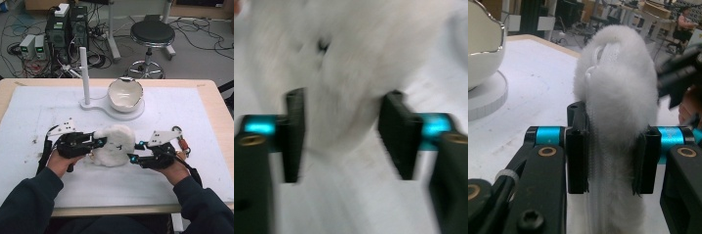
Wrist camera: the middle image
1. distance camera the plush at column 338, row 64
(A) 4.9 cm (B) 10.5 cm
(B) 10.5 cm
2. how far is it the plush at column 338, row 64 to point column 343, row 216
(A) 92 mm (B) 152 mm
(A) 92 mm
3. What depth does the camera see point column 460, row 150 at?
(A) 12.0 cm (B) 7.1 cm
(B) 7.1 cm
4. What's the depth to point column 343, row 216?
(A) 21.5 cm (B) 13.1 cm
(B) 13.1 cm
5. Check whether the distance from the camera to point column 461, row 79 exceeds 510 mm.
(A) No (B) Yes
(A) No
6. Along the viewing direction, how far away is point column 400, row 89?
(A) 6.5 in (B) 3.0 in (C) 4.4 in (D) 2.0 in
(C) 4.4 in
